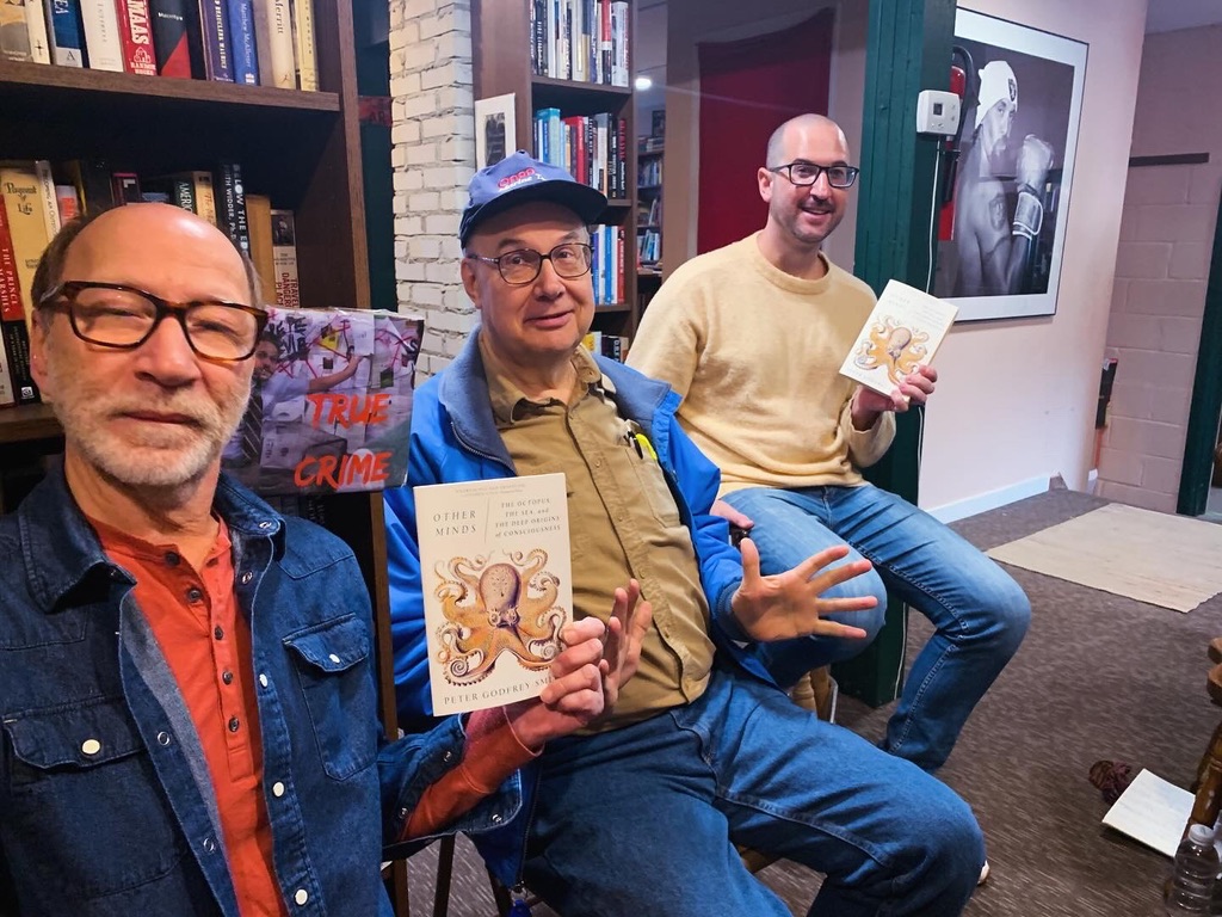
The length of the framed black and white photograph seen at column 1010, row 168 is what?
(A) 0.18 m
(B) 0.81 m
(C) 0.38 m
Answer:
B
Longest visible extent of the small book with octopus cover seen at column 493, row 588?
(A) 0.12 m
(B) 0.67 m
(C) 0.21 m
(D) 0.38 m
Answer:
C
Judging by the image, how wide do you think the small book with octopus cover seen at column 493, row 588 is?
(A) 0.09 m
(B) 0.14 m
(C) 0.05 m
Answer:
B
